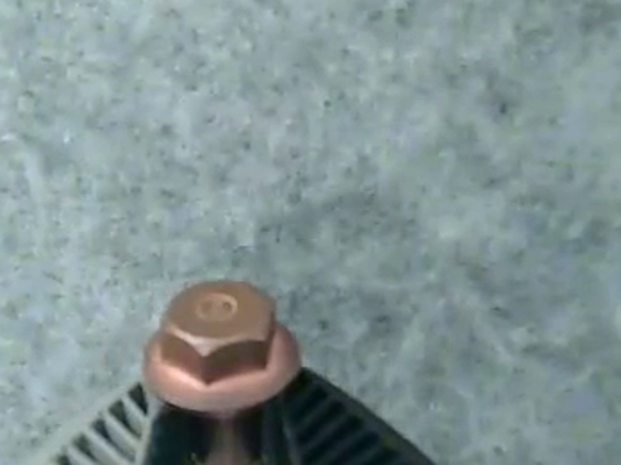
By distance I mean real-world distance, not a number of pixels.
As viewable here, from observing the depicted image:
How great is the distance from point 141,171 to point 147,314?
0.026m

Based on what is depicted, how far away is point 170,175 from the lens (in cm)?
14.5

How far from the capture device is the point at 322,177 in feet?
0.468

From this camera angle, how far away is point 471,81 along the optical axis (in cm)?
14.5

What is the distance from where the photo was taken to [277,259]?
14.3 cm

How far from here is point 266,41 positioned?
14.4cm

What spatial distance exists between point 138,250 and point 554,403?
0.081 metres

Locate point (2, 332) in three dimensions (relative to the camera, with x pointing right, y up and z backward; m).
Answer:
(-0.057, -0.018, -0.146)

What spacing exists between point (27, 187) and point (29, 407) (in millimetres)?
40

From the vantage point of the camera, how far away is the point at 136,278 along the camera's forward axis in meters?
0.146

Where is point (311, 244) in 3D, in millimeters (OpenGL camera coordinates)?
(0, -2, -143)

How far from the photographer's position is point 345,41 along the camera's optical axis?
0.145 metres

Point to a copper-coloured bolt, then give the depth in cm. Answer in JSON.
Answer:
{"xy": [223, 371], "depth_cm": 10.5}

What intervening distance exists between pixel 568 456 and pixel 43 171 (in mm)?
109

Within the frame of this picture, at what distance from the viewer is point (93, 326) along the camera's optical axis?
14.5cm
